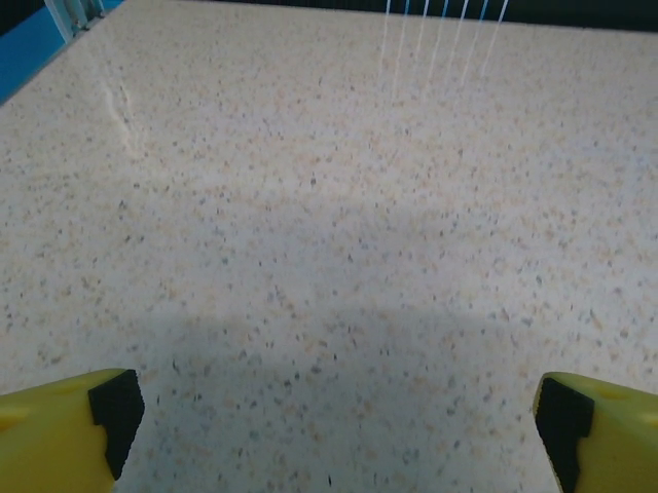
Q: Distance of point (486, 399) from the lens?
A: Looks like 0.153 meters.
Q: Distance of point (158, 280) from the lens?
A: Looks like 0.184 meters.
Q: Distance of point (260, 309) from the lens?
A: Looks like 0.176 meters.
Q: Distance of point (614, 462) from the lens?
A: Looks like 0.068 meters.
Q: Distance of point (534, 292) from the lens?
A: Looks like 0.184 meters.
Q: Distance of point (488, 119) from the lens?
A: Looks like 0.272 meters.
